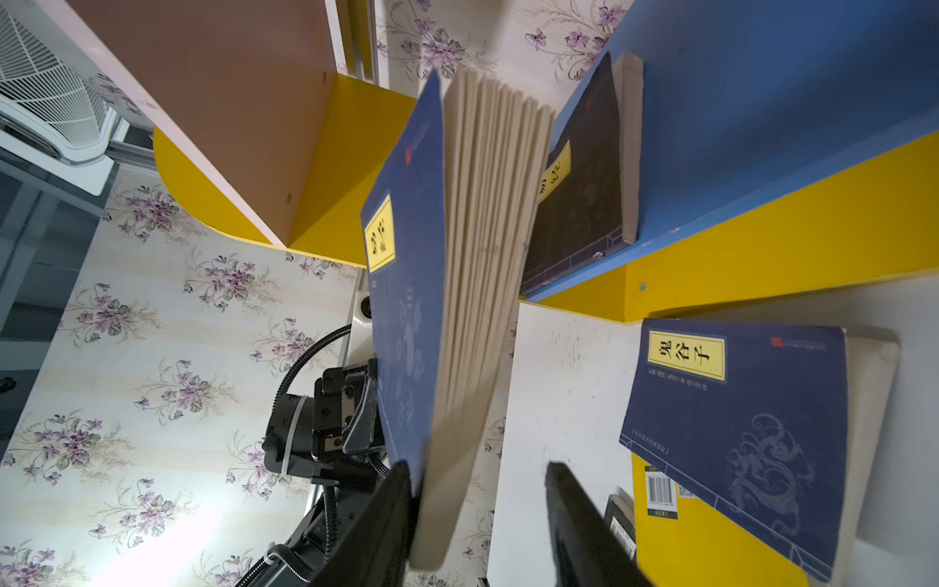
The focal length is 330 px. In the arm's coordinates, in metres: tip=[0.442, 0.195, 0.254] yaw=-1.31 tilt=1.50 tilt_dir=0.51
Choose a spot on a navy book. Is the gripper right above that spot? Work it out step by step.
Navy book: at (735, 420)
Where the gripper would land: right of the image
Error right in the image ≈ -0.062 m
Error up in the image ≈ 0.080 m
Image right, in the arm's axes = (cos(yaw), sin(yaw)) = (cos(-1.31), sin(-1.31)) = (0.258, -0.966)
Image up, in the arm's axes = (-sin(yaw), cos(yaw)) = (0.966, 0.258)
Move = error right × image right + error up × image up = -0.062 × (0.258, -0.966) + 0.080 × (0.966, 0.258) = (0.061, 0.081) m
Target = tip + move = (0.442, 0.195) + (0.061, 0.081) = (0.503, 0.276) m
Distance to move = √(0.061² + 0.081²) = 0.101 m
Lined up (within 0.02 m)? 0.101 ≥ 0.02, so no
